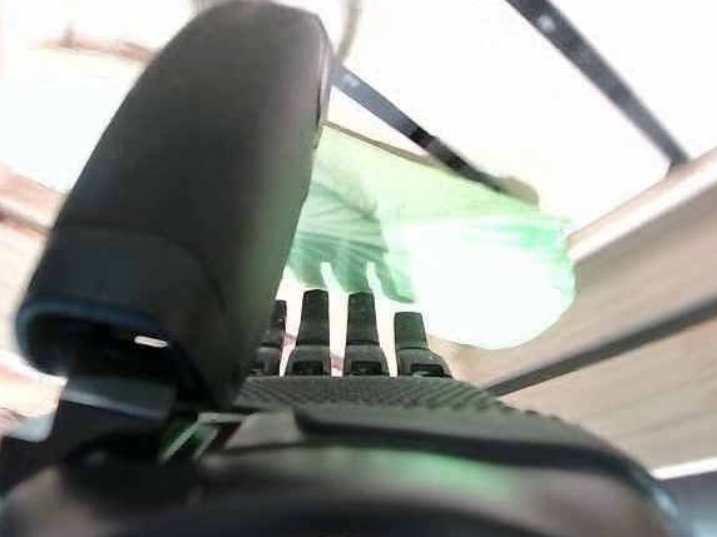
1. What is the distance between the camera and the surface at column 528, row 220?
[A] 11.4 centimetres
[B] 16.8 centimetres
B
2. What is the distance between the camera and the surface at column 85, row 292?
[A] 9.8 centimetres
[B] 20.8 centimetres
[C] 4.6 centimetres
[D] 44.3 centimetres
C
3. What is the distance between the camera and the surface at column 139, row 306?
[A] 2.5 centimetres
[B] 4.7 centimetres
B
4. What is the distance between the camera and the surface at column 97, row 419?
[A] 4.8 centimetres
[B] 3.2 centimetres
A
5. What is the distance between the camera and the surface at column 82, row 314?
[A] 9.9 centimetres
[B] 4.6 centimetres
B
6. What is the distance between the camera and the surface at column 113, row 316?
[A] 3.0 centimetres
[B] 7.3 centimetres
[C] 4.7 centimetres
C
